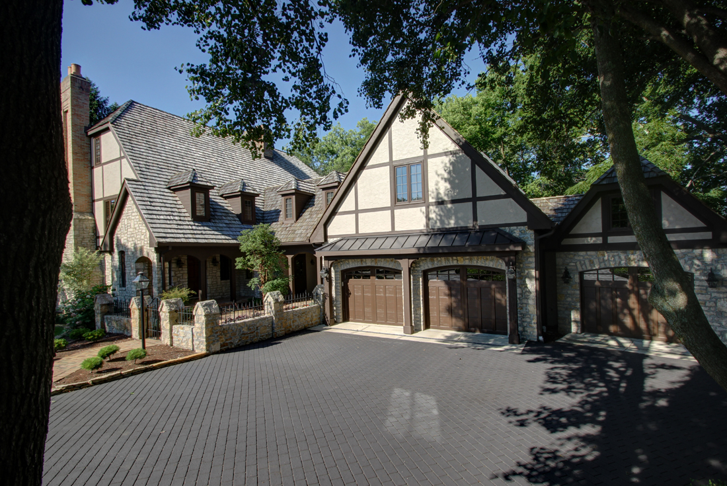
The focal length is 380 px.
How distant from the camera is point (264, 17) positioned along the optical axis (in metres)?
7.02

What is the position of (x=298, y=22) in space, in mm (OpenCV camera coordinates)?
(-1262, -4266, 7312)

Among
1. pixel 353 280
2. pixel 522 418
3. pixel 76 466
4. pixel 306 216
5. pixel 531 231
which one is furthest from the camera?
pixel 306 216

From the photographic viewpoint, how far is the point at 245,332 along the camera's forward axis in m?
12.6

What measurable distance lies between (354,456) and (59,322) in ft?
57.1

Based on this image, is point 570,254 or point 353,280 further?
point 353,280

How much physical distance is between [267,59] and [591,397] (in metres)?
9.46

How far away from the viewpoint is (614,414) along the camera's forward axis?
6906mm

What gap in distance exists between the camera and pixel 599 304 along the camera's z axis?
12.8 metres

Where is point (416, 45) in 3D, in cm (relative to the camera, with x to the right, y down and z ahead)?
(128, -480, 920)

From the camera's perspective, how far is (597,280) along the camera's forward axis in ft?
42.0

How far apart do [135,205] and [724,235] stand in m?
20.3

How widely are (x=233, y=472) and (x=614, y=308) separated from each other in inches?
491

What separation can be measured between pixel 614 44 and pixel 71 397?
12456mm

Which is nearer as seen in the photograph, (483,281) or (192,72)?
(192,72)

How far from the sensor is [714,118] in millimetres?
18359

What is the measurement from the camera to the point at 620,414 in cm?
691

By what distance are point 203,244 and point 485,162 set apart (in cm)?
1206

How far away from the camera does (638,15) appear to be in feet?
19.6

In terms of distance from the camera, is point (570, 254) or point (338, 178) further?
point (338, 178)

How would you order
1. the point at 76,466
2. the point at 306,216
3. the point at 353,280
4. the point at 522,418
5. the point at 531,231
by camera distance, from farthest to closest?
1. the point at 306,216
2. the point at 353,280
3. the point at 531,231
4. the point at 522,418
5. the point at 76,466

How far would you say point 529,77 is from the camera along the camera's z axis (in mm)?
11055

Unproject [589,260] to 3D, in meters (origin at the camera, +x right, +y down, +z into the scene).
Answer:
(7.60, 0.60, 12.70)
